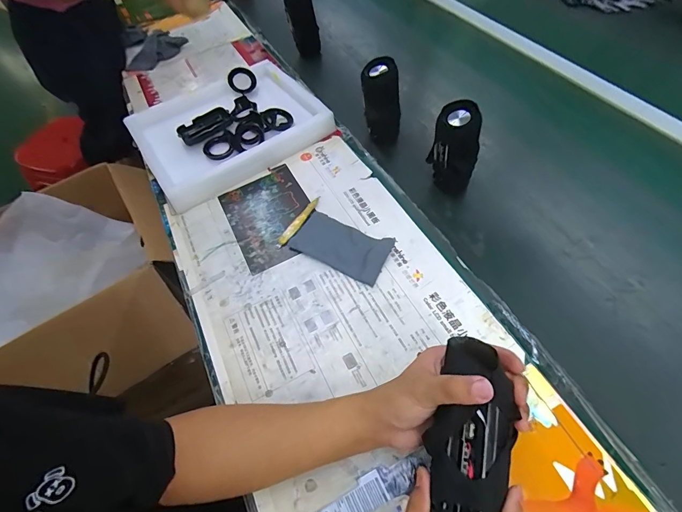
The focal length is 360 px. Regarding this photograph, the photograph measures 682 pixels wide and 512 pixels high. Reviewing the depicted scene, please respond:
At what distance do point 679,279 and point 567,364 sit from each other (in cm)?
23.9

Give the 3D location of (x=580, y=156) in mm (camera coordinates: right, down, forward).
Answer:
(453, -188, 677)

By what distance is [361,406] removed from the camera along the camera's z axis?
14.72 inches

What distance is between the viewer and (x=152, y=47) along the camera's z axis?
3.316 feet

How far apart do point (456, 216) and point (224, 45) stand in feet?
2.780

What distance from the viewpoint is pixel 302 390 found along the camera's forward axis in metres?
0.462

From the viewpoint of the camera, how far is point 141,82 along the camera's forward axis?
92.6cm

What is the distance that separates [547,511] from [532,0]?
1282 millimetres

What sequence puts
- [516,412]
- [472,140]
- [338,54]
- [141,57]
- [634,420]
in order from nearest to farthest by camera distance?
[516,412] → [634,420] → [472,140] → [338,54] → [141,57]

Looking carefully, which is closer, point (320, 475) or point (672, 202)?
point (320, 475)

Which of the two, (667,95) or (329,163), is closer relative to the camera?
(329,163)

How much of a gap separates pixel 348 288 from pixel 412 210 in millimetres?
176

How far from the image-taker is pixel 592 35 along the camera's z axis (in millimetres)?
1022

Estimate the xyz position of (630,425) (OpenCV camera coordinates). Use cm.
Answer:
(32.5, 19.0, 40.1)

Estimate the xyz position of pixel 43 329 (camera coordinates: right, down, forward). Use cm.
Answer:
(-51.3, 12.6, 61.7)

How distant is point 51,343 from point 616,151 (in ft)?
3.582

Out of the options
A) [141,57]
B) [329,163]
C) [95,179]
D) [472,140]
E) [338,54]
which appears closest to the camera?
[472,140]

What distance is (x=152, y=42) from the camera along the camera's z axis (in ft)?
3.285

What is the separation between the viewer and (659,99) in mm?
1034

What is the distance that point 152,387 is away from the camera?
66.7 cm

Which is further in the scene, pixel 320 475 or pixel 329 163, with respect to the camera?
pixel 329 163

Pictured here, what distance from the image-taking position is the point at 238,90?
32.46 inches

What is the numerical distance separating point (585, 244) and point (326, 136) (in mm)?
500
